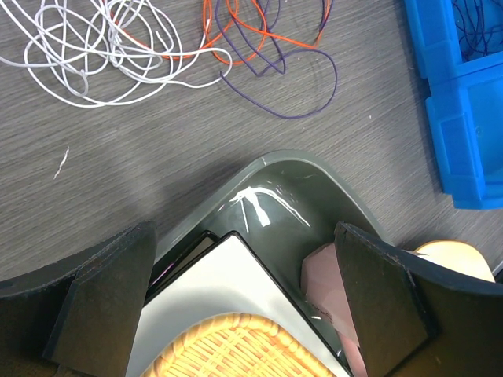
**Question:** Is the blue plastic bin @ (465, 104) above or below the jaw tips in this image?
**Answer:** above

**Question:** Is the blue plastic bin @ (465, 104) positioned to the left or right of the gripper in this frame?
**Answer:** right

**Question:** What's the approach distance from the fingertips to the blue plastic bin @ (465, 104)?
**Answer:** 20.2 centimetres

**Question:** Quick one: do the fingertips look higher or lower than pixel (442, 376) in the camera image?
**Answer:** higher

